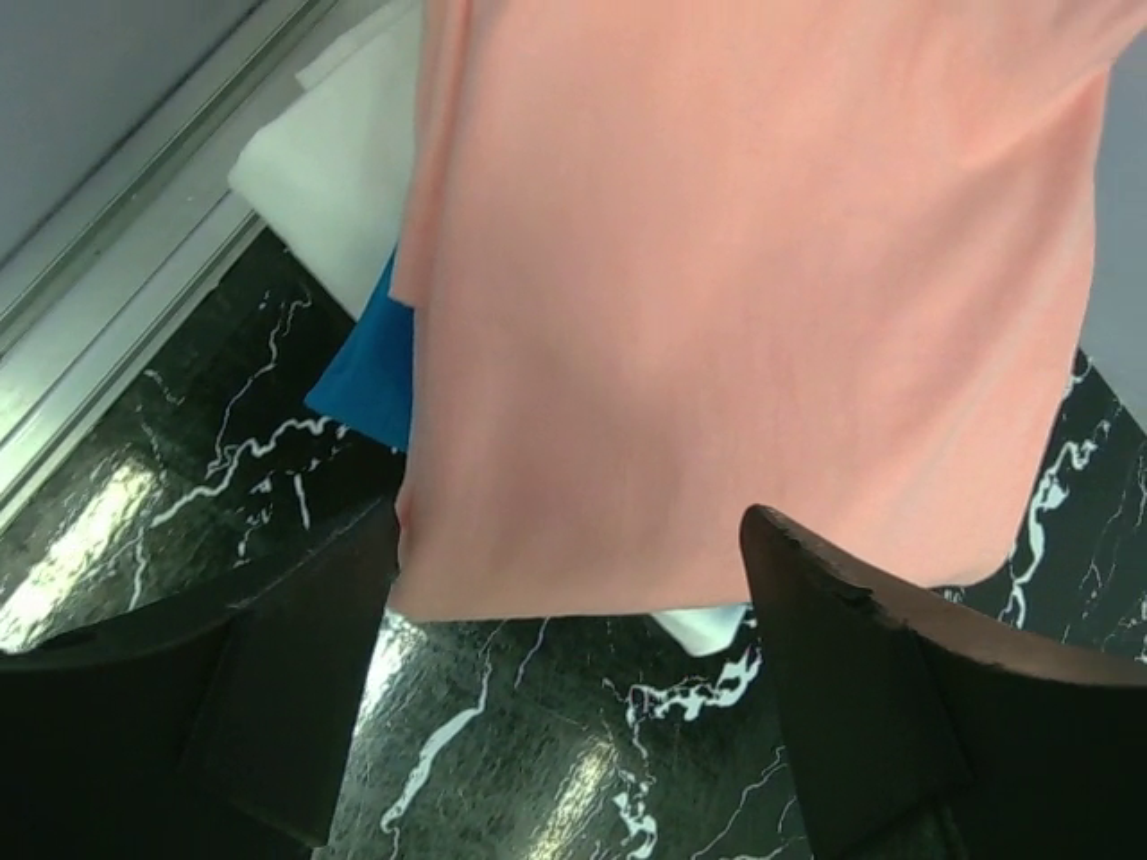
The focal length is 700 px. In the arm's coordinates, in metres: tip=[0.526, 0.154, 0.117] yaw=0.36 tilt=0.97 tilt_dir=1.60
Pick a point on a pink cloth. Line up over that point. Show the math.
Pink cloth: at (742, 251)
Where the gripper would land: (528, 518)
Gap right in the image ≈ 0.061 m
Gap up in the image ≈ 0.072 m
Image right, in the arm's axes = (cos(yaw), sin(yaw)) = (cos(0.36), sin(0.36)) = (0.936, 0.352)
Image up, in the arm's axes = (-sin(yaw), cos(yaw)) = (-0.352, 0.936)
Move = gap right * image right + gap up * image up = 0.061 * (0.936, 0.352) + 0.072 * (-0.352, 0.936) = (0.032, 0.089) m
Target = tip + move = (0.526, 0.154) + (0.032, 0.089) = (0.558, 0.243) m
Length of the move = sqrt(0.032^2 + 0.089^2) = 0.095 m
Lined up to begin with (within 0.02 m)? 0.095 >= 0.02, so no
